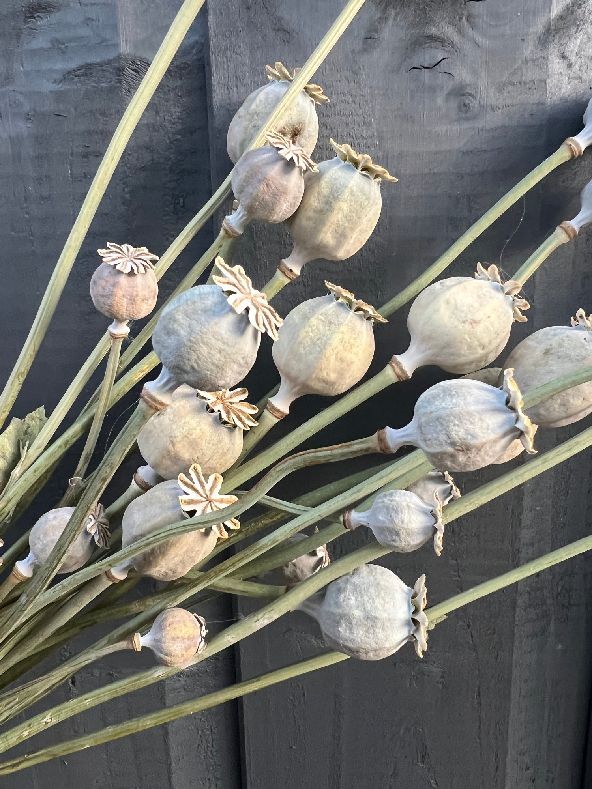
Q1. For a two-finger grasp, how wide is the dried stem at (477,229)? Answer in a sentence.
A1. The real-world width of the dried stem at (477,229) is close to 0.6 cm.

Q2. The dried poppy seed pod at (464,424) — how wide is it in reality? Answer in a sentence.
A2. The dried poppy seed pod at (464,424) has a width of 3.5 cm.

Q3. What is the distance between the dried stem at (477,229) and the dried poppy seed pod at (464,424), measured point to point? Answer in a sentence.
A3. The estimated distance from the dried poppy seed pod at (464,424) to the dried stem at (477,229) is 14.3 cm.

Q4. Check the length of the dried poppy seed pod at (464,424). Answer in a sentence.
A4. A ruler laid along the dried poppy seed pod at (464,424) would read about 5.7 cm.

